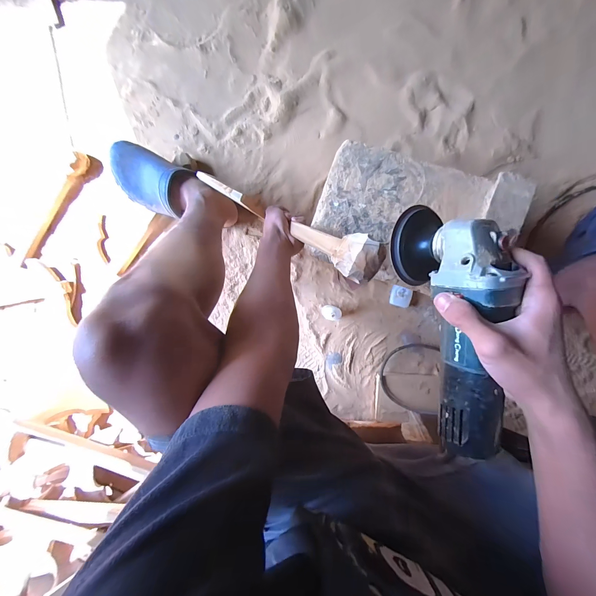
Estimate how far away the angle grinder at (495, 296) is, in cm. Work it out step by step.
Opposite edges: (422, 204), (489, 458)
Real size ~ 27.6 cm
Size in pixels = sqrt((489 - 422)**2 + (458 - 204)**2) = 263 px
Focal length ~ 280 px
Distance from the camera = focal length * real size / size in pixels = 280 * 27.6 / 263 = 29.4 cm
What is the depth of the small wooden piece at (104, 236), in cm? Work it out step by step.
Opposite edges: (101, 215), (105, 264)
Real size ~ 12.5 cm
Size in pixels = sqrt((105 - 101)**2 + (264 - 215)**2) = 49 px
Distance from the camera = focal length * real size / size in pixels = 280 * 12.5 / 49 = 71.4 cm
